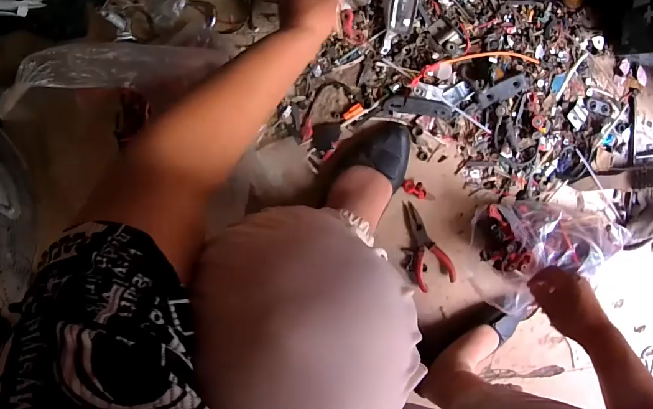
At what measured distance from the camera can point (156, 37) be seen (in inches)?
19.92

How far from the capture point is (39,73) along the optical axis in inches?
10.11

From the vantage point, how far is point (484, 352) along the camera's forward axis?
0.577 m

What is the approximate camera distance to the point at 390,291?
177mm

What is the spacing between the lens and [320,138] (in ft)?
1.821

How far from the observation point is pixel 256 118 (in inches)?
13.09

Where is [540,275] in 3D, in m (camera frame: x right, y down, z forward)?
(0.292, 0.107, 0.460)

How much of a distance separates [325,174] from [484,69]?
0.902 feet

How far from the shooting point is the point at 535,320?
1.991ft

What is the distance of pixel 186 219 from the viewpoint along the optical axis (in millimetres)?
237

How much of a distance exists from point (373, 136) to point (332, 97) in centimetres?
8.4

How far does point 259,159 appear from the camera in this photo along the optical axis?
1.823 feet

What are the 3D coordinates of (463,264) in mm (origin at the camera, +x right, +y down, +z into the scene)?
(218, 101, 582)

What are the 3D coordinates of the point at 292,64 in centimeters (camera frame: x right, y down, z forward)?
(-3.3, -13.7, 36.0)

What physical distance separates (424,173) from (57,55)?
493mm
